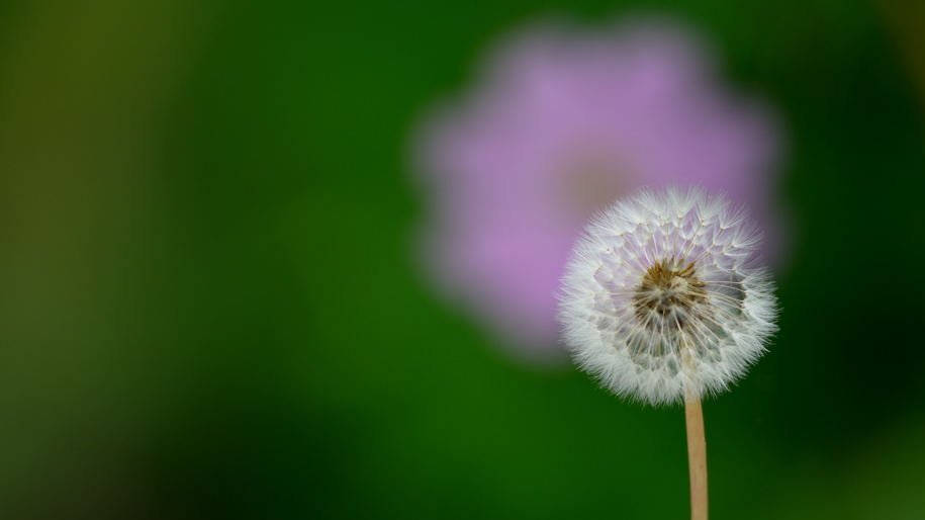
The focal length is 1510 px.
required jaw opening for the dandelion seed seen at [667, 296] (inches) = 1.5
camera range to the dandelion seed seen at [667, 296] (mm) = 270
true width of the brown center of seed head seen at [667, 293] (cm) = 1.3
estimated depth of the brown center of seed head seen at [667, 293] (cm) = 27.0
